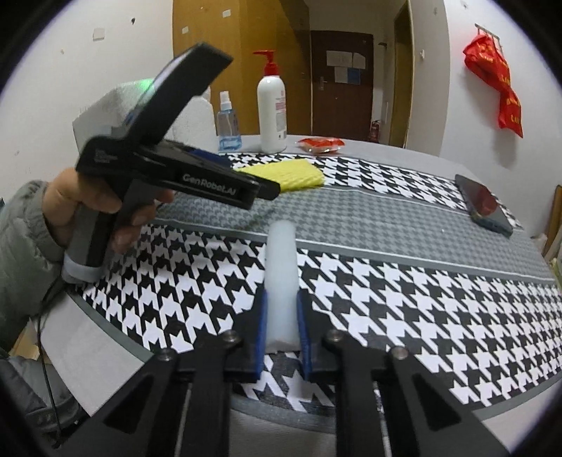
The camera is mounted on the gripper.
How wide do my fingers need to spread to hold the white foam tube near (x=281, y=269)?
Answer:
0.8 inches
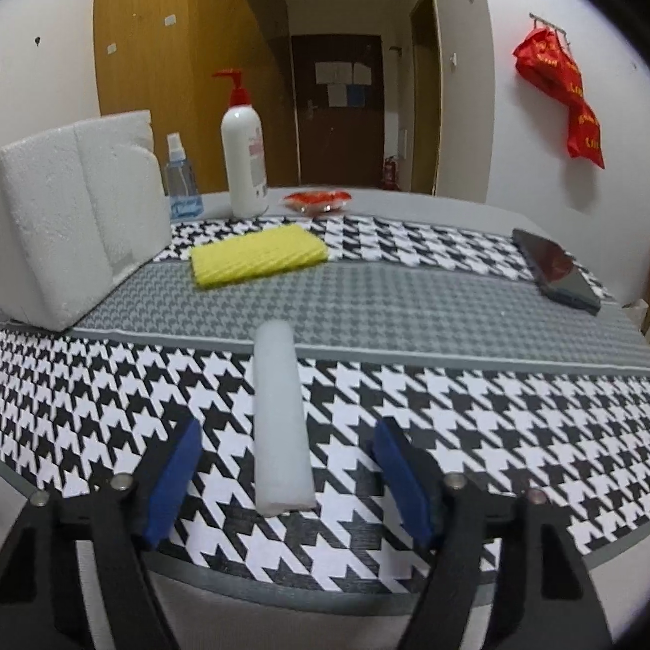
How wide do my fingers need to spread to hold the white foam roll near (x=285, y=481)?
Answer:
0.9 inches
